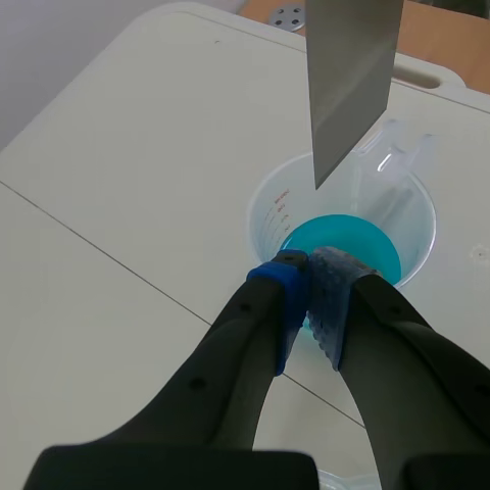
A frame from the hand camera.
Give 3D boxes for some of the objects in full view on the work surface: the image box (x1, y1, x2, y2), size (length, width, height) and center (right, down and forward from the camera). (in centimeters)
- clear plastic measuring cup: [247, 121, 436, 288], [14.0, 9.7, 7.4], [7.1, -4.1, 25.8] cm

